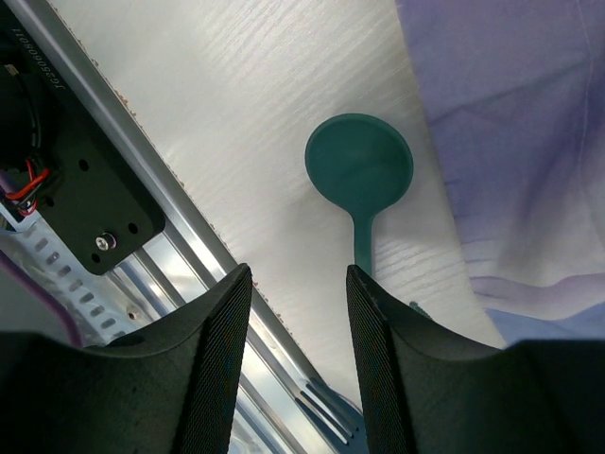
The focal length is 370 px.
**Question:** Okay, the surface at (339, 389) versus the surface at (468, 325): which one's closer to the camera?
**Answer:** That would be the surface at (468, 325).

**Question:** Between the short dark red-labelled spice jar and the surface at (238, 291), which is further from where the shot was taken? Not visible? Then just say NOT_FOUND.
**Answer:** NOT_FOUND

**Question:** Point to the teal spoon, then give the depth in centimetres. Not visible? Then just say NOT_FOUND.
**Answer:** (358, 171), 14.2 cm

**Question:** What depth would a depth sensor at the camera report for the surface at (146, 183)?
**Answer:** Close to 19.2 cm.

